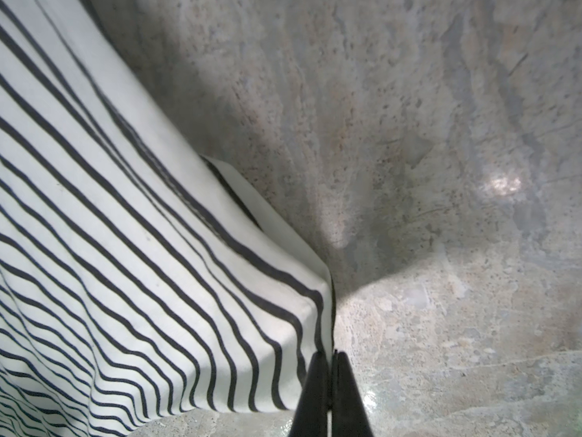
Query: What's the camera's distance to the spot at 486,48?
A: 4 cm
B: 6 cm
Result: B
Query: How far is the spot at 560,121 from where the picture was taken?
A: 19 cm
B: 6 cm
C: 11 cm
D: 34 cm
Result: B
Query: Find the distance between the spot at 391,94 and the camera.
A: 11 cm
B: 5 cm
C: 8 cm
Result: C
